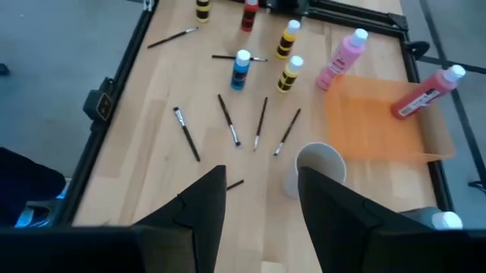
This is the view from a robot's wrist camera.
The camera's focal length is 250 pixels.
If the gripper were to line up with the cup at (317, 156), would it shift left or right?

right

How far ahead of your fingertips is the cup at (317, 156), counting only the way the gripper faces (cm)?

30.1

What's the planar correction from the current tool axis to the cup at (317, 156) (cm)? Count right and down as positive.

[12.3, 13.4]

